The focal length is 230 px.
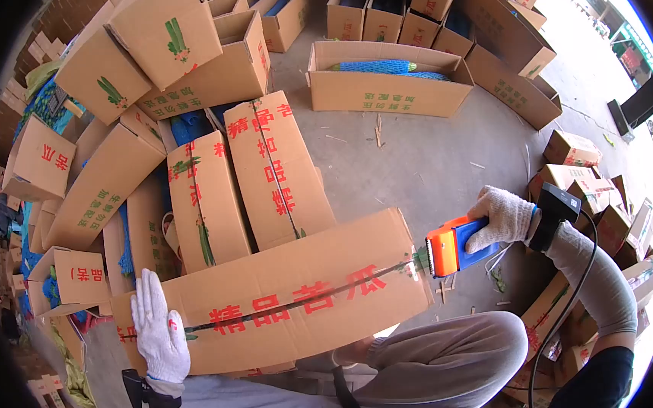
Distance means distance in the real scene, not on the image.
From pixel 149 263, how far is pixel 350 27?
44.01 inches

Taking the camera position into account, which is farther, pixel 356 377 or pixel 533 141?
pixel 533 141

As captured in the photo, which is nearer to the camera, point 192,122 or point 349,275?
point 349,275

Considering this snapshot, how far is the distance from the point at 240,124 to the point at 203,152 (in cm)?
10.3

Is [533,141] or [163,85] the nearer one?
[163,85]

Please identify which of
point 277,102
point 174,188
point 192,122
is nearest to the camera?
point 174,188

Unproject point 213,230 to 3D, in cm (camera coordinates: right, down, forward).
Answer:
(-21.7, 5.2, 41.1)

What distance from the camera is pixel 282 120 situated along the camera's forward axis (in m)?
0.476

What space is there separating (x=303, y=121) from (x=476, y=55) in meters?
0.797

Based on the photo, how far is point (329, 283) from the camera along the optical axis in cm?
26.7

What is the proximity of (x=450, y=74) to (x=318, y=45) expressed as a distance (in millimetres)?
485

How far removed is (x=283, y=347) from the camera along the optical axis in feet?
0.827

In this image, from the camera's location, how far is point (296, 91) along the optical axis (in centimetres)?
80.6

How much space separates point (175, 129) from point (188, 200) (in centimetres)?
38.8

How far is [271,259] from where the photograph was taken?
0.284m

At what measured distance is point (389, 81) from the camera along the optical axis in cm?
64.3

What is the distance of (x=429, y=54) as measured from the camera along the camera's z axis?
627 millimetres

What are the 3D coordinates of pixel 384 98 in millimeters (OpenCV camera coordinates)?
(186, -345, 690)

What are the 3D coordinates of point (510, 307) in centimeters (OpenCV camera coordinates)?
(65.1, 37.2, 57.4)

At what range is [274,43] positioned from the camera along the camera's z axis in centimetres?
78.2

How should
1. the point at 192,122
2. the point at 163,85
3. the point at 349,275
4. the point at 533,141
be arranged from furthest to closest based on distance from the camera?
the point at 533,141
the point at 192,122
the point at 163,85
the point at 349,275

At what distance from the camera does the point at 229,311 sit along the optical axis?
0.255 metres

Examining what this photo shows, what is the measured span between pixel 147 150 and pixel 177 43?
29.6 cm
